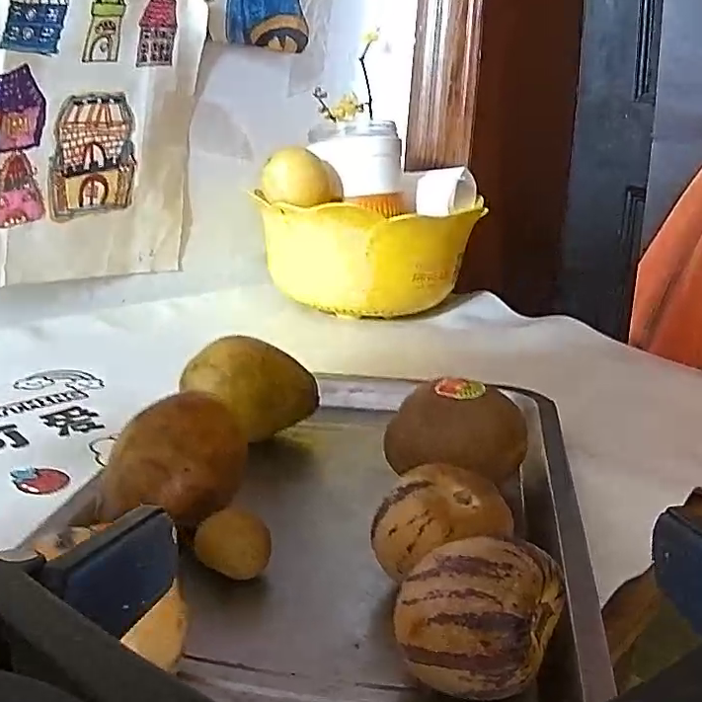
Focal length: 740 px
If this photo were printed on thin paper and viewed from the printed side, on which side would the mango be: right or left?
left
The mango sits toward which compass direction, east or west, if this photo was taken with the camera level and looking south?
east
